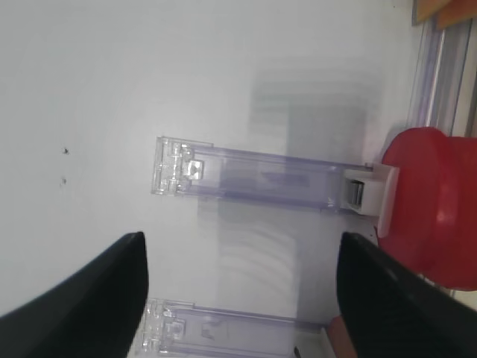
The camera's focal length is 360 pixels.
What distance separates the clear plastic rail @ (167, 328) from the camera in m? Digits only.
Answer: 0.259
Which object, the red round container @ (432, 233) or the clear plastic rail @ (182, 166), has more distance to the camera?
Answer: clear plastic rail
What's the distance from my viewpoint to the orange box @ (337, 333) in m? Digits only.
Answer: 0.223
